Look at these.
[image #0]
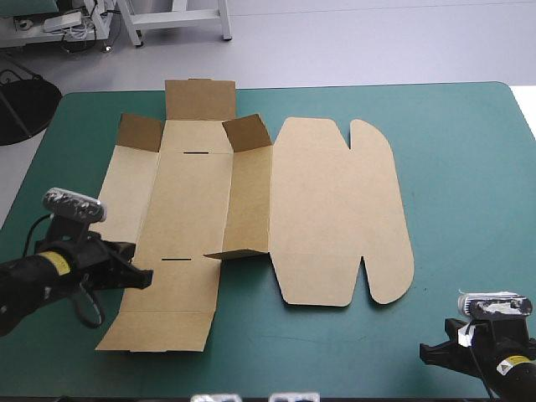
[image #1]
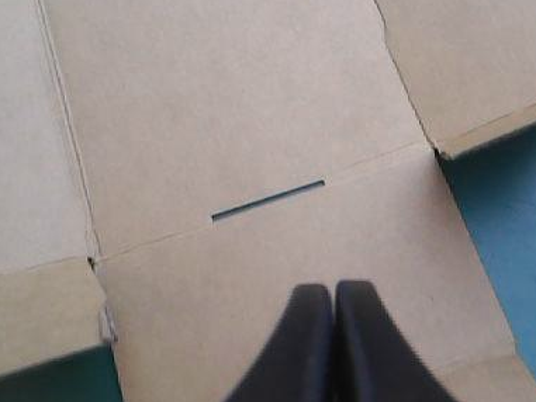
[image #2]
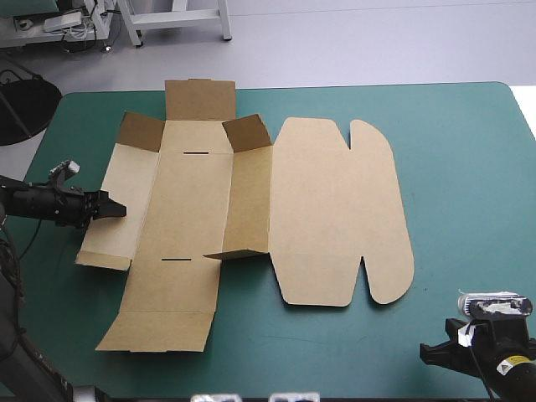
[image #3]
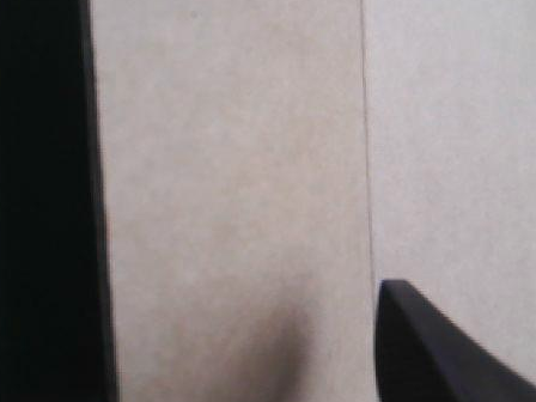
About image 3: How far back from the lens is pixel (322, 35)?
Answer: The depth is 12.2cm.
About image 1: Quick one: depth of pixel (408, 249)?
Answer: Looks like 34.9cm.
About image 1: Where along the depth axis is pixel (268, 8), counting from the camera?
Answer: About 38.0cm.
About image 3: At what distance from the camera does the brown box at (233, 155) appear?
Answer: The camera is 10.5cm from the brown box at (233, 155).
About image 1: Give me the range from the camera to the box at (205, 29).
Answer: 37.7cm or so.
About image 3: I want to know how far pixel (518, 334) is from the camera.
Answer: 21.5cm.
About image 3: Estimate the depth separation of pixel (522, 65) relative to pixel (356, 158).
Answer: by 6.5cm
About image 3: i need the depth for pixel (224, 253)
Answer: Around 10.5cm.
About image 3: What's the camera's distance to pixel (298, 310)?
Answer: Close to 12.1cm.
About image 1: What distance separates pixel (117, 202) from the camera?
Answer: 36.2cm or so.
